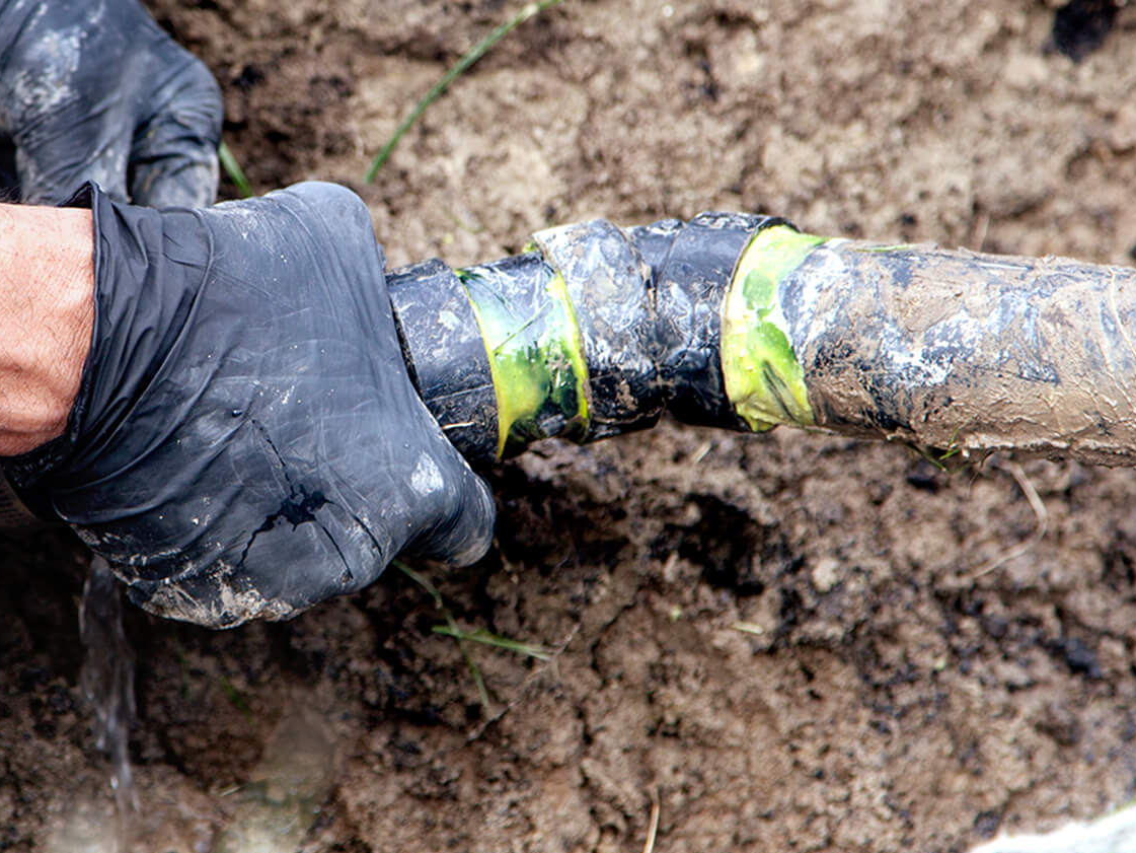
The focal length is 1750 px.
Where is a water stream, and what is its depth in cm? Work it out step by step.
Location: (108, 673)
Endpoints: (96, 556), (123, 807)
Span in pixels = sqrt((123 - 96)^2 + (807 - 556)^2) = 252 px
Actual span: about 9.0 cm
Depth = focal length * actual span / span in pixels = 1750 * 9.0 / 252 = 62.5 cm
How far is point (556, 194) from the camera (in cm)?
62.8
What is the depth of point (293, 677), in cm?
61.6
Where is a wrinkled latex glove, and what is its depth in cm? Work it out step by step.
Location: (248, 414)
Endpoints: (171, 211), (321, 596)
Span in pixels = sqrt((321 - 171)^2 + (596 - 211)^2) = 413 px
Actual span: about 11.8 cm
Depth = focal length * actual span / span in pixels = 1750 * 11.8 / 413 = 50.0 cm
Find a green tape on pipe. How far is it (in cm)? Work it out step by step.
Location: (763, 333)
Endpoints: (763, 428), (765, 225)
Span in pixels = sqrt((765 - 763)^2 + (428 - 225)^2) = 203 px
Actual span: about 6.0 cm
Depth = focal length * actual span / span in pixels = 1750 * 6.0 / 203 = 51.7 cm
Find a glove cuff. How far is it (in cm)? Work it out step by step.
Location: (121, 329)
Endpoints: (44, 515), (169, 211)
Span in pixels = sqrt((169 - 44)^2 + (515 - 211)^2) = 329 px
Actual span: about 9.2 cm
Depth = focal length * actual span / span in pixels = 1750 * 9.2 / 329 = 48.9 cm
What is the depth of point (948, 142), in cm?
63.8
